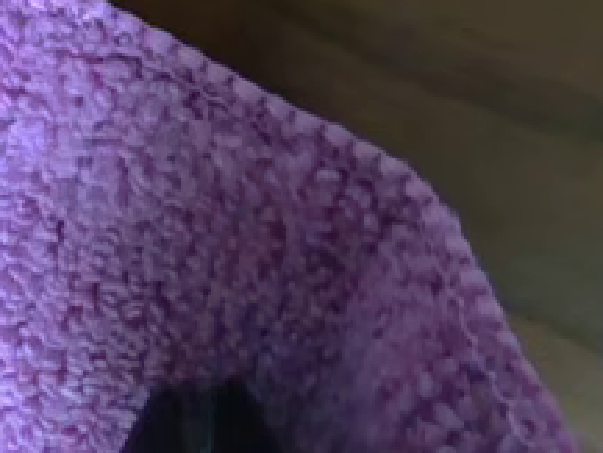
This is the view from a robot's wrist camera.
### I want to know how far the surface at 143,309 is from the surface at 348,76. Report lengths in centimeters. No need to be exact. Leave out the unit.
3

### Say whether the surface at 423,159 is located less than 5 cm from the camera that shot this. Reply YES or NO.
NO.

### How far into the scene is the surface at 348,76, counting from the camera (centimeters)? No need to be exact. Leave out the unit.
9

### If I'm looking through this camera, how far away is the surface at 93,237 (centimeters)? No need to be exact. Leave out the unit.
9

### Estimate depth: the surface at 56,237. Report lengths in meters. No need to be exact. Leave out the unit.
0.09

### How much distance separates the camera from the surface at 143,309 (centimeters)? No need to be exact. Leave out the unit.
9

